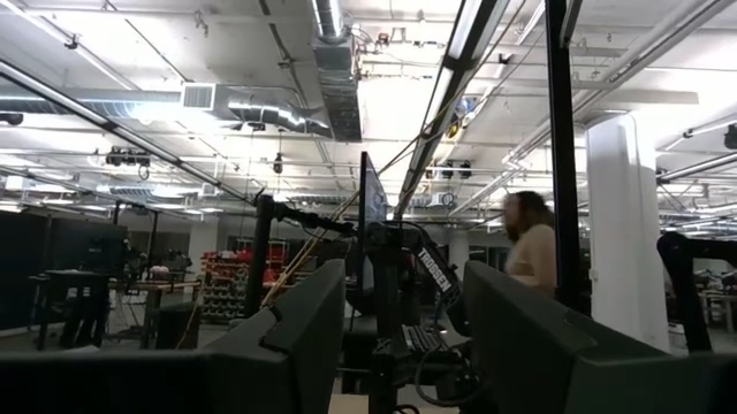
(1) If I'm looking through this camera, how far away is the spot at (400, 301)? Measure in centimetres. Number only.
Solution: 77.1
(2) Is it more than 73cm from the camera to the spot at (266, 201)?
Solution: yep
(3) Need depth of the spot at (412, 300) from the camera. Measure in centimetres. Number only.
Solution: 76.6
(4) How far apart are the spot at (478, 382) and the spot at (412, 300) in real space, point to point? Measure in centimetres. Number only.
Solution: 22.1
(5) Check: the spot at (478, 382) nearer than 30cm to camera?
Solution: nope
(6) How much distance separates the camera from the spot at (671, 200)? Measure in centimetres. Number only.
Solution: 453.8
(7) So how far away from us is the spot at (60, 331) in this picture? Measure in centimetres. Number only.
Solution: 352.6
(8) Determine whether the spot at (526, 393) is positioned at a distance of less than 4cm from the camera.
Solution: nope
